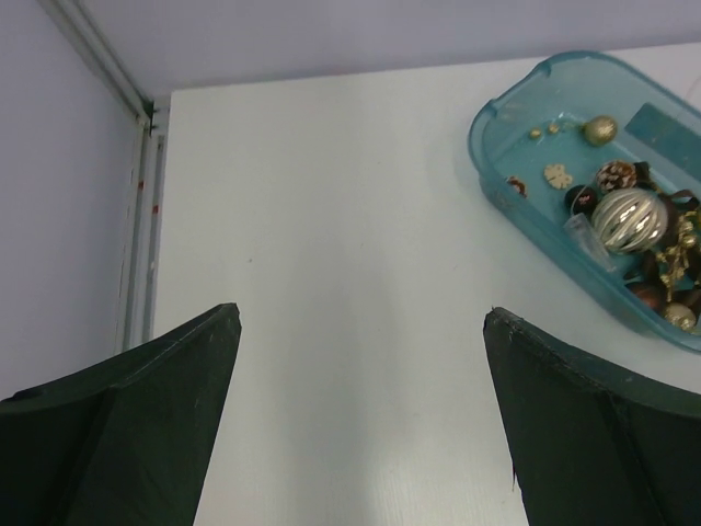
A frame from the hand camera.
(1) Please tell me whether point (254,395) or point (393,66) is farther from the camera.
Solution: Point (393,66).
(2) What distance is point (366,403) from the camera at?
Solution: ~46.6 cm.
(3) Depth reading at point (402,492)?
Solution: ~43.4 cm.
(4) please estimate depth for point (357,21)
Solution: ~56.7 cm.
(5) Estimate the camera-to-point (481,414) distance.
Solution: ~45.9 cm.
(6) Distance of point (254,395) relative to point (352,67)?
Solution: ~47.9 cm.
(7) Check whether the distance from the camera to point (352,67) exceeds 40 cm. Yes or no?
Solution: Yes.
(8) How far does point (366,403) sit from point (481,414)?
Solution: ~12.4 cm.
